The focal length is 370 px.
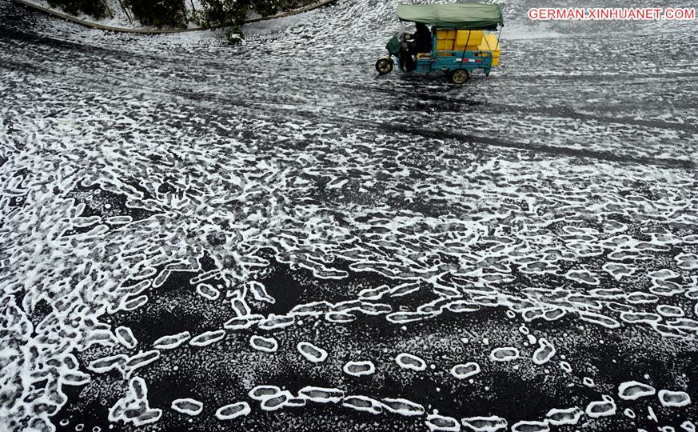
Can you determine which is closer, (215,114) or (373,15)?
(215,114)

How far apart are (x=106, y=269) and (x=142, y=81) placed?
6.56m

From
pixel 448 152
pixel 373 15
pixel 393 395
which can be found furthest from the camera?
pixel 373 15

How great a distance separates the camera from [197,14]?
12526mm

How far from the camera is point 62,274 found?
220 inches

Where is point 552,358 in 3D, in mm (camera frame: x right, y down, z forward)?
(2489, 1740, 4513)

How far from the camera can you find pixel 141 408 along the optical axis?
4.22 metres

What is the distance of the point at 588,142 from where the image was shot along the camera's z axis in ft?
24.8

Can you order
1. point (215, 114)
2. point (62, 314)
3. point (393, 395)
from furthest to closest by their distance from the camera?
point (215, 114)
point (62, 314)
point (393, 395)

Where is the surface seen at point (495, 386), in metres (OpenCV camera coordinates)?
(1.69, 1.98, 4.26)

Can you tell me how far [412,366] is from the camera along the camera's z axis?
449cm

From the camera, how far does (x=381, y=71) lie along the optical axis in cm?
975

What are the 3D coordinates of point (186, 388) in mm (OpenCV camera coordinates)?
(-1926, 2044, 4364)

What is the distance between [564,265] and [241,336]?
477 centimetres

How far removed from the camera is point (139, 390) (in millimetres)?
4367

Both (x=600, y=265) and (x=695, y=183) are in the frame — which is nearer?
(x=600, y=265)

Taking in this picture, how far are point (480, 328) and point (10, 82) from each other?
43.2 ft

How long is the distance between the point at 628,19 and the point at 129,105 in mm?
15388

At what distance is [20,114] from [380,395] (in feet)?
34.6

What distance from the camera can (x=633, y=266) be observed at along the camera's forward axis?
545 centimetres

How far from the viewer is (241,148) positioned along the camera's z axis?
7817 mm

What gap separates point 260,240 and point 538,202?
4.83 metres
